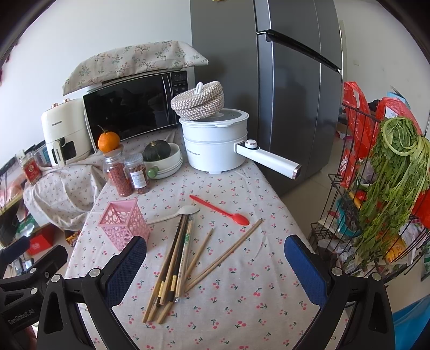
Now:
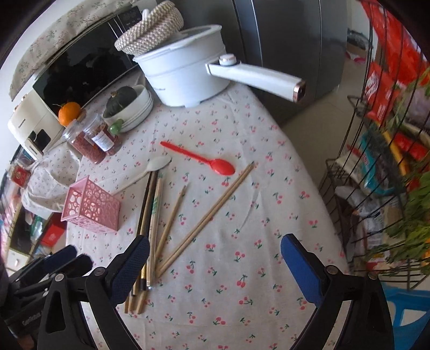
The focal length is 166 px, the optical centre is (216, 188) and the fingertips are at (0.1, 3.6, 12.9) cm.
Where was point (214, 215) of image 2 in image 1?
[235, 250]
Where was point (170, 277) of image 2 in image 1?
[197, 291]
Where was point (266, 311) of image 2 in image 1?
[277, 313]
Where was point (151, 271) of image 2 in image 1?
[181, 286]
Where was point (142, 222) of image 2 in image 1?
[174, 249]
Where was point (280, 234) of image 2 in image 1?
[282, 262]
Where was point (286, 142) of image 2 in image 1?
[284, 207]
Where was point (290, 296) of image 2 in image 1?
[293, 301]
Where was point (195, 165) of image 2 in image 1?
[219, 216]
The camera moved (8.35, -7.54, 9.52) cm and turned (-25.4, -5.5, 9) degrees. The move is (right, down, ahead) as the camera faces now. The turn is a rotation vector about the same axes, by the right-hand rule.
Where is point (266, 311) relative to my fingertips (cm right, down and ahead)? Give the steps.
In image 1: (277, 313)
Lens distortion: significant, but it mostly cancels in the depth
Corrected for the turn = (277, 313) rotated by (25.4, 5.5, -9) degrees = (294, 215)
Disparity in y = 215 - 311 = -96 px
Pixels from centre = 215 - 188 = 27 px
Depth = (focal length * move down - pixels from centre * move ahead) / disparity = (166 * (-7.54) - 27 * 9.52) / (-96) = (-1251.64 - 257.04) / (-96) = -1508.68 / (-96) = 15.7 cm
Right of the camera ≈ 6.3 cm
Down from the camera ≈ 15.3 cm
From the fingertips = (right, down, depth) - fingertips = (6.3, 15.3, 15.7) - (0.1, 3.6, 12.9) = (6.2, 11.7, 2.8) cm
Between the fingers? no
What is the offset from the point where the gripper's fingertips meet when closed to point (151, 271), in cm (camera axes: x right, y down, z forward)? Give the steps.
In image 1: (181, 286)
Lens distortion: significant, but it mostly cancels in the depth
Corrected for the turn = (181, 286) rotated by (25.4, 5.5, -9) degrees = (209, 205)
Disparity in y = 205 - 271 = -66 px
Pixels from centre = 205 - 188 = 17 px
Depth = (focal length * move down - pixels from centre * move ahead) / disparity = (166 * (-7.54) - 17 * 9.52) / (-66) = (-1251.64 - 161.84) / (-66) = -1413.48 / (-66) = 21.4 cm
Right of the camera ≈ -9.7 cm
Down from the camera ≈ 12.4 cm
From the fingertips = (right, down, depth) - fingertips = (-9.7, 12.4, 21.4) - (0.1, 3.6, 12.9) = (-9.8, 8.8, 8.5) cm
Between the fingers? no
